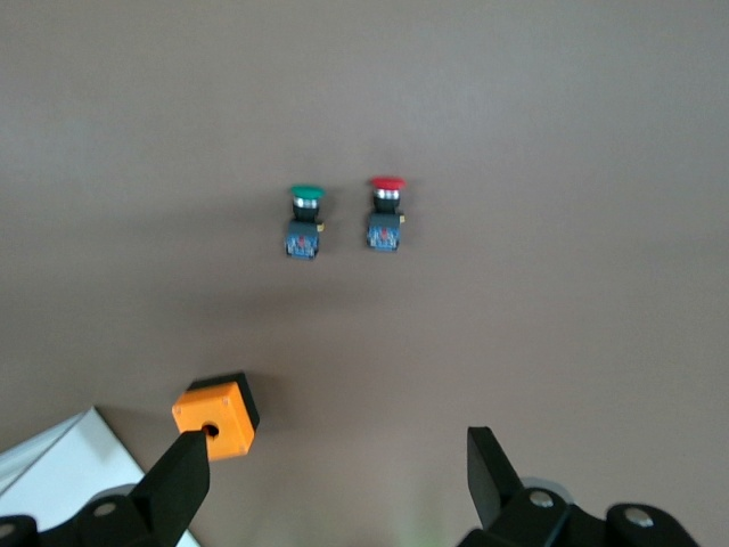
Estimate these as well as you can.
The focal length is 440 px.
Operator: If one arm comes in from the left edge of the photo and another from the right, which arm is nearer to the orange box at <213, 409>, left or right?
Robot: left
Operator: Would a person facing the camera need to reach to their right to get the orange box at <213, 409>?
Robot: yes
